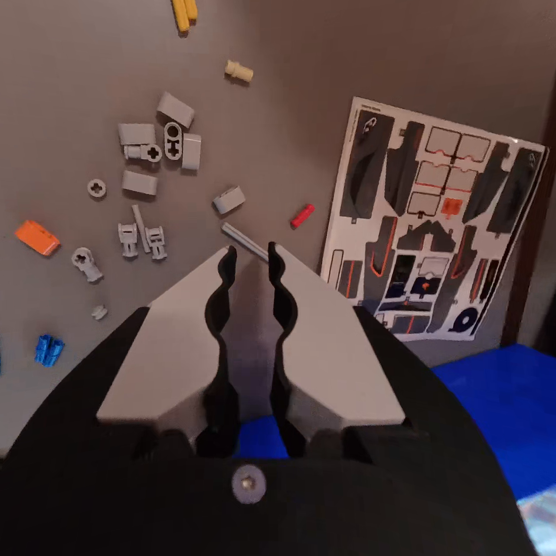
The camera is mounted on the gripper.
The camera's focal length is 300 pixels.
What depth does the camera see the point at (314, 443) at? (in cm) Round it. From the viewpoint of this photo, the point at (314, 443) is 6 centimetres away.
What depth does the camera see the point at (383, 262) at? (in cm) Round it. From the viewpoint of this photo, the point at (383, 262) is 21 centimetres away.
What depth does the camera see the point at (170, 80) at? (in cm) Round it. From the viewpoint of this photo, the point at (170, 80) is 13 centimetres away.
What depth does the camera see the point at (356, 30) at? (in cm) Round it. From the viewpoint of this photo, the point at (356, 30) is 15 centimetres away.
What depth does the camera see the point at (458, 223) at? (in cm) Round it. From the viewpoint of this photo, the point at (458, 223) is 22 centimetres away.
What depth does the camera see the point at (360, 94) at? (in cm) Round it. From the viewpoint of this photo, the point at (360, 94) is 16 centimetres away.
